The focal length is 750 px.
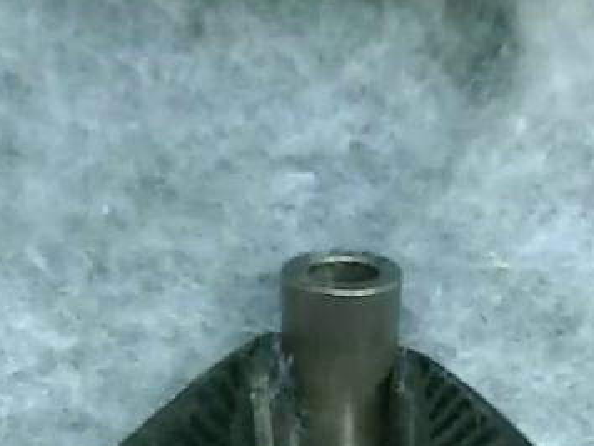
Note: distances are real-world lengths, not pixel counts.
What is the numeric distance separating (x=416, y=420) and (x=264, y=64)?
0.06 meters

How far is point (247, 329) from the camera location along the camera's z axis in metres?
0.13

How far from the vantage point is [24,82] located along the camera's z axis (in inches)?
4.62

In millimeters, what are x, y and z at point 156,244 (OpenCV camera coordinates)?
(-22, 3, 123)

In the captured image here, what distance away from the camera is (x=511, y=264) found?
0.375 feet

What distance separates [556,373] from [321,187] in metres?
0.05

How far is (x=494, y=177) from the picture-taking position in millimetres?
111

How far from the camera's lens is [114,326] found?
5.07 inches

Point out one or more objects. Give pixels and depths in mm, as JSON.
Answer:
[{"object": "sleeve", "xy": [337, 368], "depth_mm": 109}]

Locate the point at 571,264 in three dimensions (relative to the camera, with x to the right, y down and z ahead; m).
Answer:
(0.042, 0.006, 0.113)

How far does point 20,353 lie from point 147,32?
0.06 m

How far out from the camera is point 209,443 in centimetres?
9.8

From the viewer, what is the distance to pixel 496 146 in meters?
0.11

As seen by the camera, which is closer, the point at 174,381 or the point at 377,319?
the point at 377,319

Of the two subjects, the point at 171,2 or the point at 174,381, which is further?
the point at 174,381

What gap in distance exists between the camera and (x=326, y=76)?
110mm

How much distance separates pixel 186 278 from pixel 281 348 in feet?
0.07
